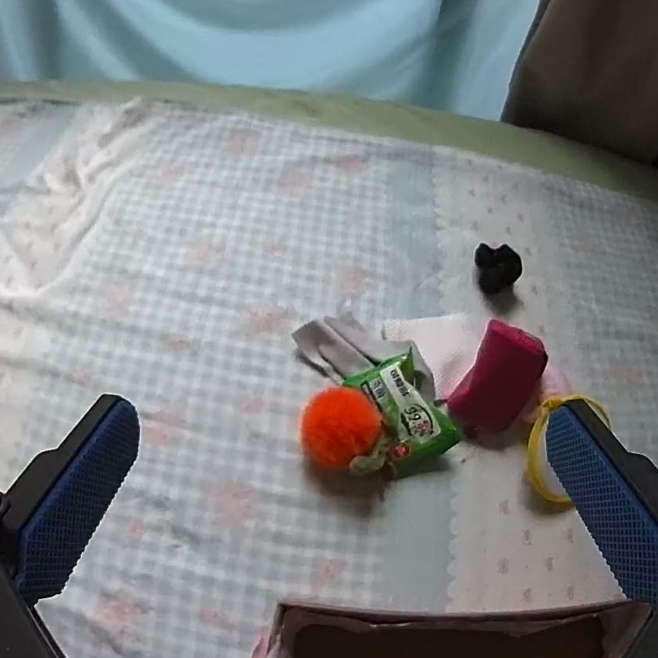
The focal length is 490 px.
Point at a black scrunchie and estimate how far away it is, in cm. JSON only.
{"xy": [497, 268], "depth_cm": 54.8}
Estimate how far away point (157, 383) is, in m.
0.446
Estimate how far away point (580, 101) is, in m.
0.771
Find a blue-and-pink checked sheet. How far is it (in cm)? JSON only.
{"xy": [109, 270], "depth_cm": 51.8}
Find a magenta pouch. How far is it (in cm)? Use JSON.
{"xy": [499, 384], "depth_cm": 43.5}
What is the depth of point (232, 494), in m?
0.392
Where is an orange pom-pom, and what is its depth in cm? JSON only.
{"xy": [341, 429], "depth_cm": 39.2}
